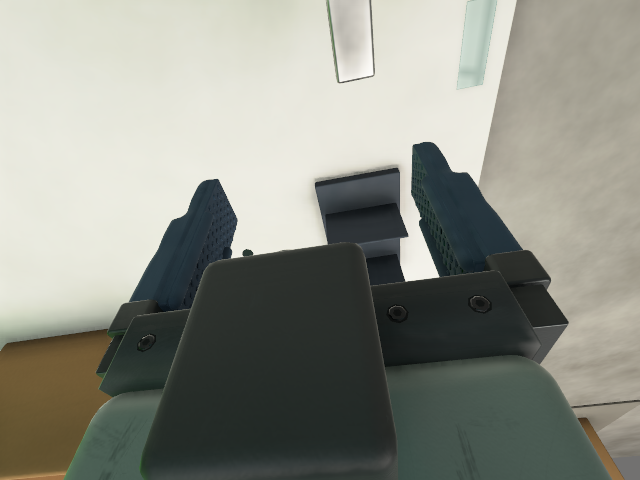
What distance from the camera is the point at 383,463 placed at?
3.3 centimetres

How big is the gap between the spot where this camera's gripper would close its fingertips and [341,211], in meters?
0.230

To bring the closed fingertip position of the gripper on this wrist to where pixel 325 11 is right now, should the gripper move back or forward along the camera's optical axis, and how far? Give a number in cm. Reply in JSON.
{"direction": "forward", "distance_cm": 9.8}

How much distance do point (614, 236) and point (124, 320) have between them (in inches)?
26.85

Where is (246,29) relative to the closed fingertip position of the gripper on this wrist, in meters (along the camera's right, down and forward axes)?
(-0.061, -0.152, 0.105)

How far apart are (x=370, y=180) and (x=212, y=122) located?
18.2 cm

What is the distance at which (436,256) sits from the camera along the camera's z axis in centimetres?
12.0

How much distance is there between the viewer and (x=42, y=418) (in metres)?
0.458

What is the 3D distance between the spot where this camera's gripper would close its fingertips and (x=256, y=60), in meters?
0.190

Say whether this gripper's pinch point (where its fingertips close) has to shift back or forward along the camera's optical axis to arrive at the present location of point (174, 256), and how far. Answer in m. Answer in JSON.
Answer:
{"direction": "back", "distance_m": 0.044}

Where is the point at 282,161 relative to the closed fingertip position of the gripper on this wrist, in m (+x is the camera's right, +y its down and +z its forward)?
(-0.041, -0.061, 0.191)

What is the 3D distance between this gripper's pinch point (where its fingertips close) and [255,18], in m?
0.194

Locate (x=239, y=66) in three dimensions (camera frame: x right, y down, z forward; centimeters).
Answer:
(-7.4, -15.9, 27.9)

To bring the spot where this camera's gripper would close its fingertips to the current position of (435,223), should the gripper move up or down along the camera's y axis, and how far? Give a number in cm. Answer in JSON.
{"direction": "down", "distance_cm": 2.1}

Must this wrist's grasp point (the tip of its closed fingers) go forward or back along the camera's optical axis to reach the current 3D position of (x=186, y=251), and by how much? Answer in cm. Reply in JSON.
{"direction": "back", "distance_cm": 4.2}

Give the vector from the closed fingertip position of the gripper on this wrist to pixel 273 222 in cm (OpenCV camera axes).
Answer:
(-6.1, 0.4, 25.1)

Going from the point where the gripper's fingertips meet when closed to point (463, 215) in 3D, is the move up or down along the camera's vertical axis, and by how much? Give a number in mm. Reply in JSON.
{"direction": "down", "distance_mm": 20}

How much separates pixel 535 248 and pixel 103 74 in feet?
2.072

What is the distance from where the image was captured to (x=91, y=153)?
331 millimetres

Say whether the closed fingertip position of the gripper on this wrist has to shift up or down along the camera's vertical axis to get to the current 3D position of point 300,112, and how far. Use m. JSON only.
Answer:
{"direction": "up", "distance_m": 0.102}
